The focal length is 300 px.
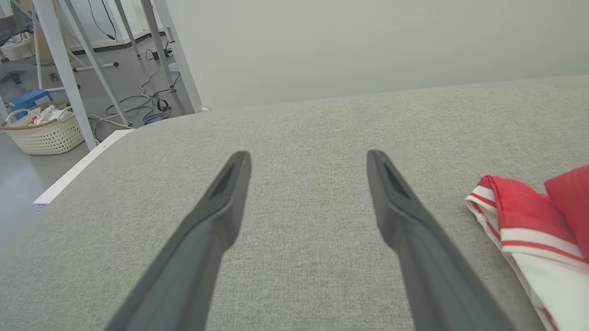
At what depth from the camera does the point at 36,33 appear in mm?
1967

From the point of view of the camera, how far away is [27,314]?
0.790 ft

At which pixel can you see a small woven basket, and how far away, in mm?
(45, 136), 1198 mm

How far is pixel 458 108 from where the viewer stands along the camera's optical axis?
373mm

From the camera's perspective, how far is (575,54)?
1.881ft

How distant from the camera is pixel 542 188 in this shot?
247 mm

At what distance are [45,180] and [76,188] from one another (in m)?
1.048

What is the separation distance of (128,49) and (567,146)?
10.477ft

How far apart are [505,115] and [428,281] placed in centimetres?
36.9

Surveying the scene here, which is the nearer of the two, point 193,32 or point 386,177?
point 386,177

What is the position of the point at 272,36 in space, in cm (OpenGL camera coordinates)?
(-4.9, 29.5, -64.9)

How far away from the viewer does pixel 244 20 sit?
634 millimetres

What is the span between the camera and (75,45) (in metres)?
2.418

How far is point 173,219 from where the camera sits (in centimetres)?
29.4

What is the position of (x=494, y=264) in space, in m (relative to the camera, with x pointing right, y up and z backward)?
(0.141, -0.070, -0.208)

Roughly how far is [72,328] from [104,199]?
0.509 ft

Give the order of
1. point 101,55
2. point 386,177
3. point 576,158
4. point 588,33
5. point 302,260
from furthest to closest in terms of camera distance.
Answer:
point 101,55, point 588,33, point 576,158, point 302,260, point 386,177

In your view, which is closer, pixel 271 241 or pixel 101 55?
pixel 271 241
